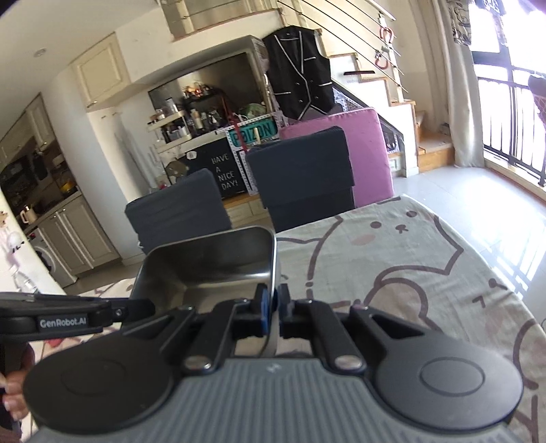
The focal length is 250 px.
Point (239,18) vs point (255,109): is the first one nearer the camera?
Yes.

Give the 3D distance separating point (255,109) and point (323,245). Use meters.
1.71

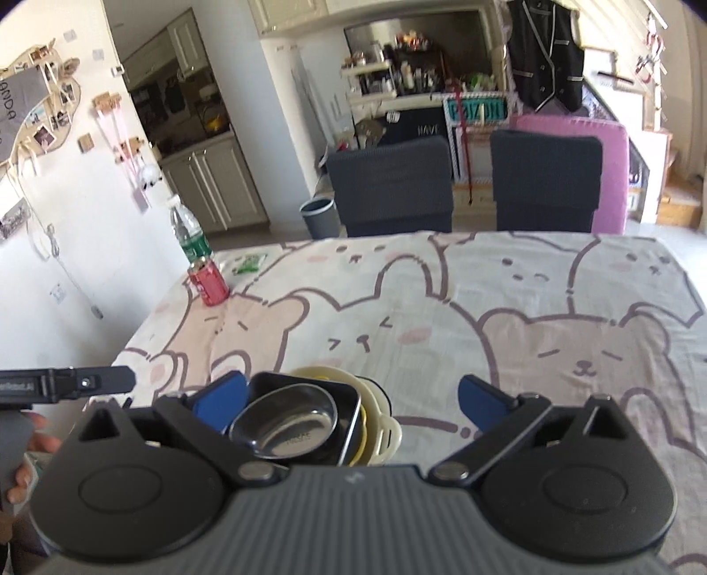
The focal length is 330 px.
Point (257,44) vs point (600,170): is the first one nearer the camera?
No.

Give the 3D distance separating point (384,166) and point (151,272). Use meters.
0.98

